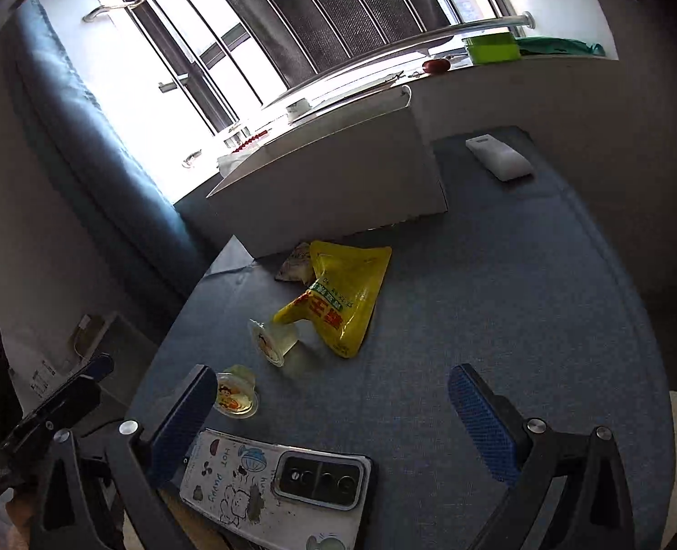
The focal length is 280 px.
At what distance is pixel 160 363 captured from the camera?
1.079 ft

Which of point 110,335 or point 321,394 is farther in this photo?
point 110,335

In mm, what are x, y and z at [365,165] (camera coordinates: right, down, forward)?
(27, -108, 262)

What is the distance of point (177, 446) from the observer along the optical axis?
0.064 m

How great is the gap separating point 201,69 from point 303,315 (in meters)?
1.140

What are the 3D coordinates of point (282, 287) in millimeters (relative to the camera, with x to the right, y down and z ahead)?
(-64, 15, 315)

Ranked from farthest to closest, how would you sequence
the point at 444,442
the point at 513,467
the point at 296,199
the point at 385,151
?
1. the point at 296,199
2. the point at 385,151
3. the point at 444,442
4. the point at 513,467

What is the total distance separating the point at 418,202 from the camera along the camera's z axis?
0.278 m

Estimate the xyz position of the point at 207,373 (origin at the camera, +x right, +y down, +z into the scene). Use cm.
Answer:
(-4.9, 3.7, 9.3)

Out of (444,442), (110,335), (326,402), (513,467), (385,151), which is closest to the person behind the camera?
(513,467)

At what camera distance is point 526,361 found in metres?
0.137

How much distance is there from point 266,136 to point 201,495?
78.9 cm

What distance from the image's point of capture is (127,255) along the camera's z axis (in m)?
0.647

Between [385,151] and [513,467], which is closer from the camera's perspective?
[513,467]

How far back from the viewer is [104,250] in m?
0.660

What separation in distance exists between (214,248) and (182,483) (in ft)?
2.419

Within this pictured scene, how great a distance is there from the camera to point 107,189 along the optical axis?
0.519 meters

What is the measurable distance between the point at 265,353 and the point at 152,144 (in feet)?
2.790

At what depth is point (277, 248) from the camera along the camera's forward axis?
1.251ft

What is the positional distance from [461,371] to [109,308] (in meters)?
1.162

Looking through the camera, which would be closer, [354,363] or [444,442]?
[444,442]

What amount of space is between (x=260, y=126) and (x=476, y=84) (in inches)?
38.82

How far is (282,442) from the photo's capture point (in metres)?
0.171
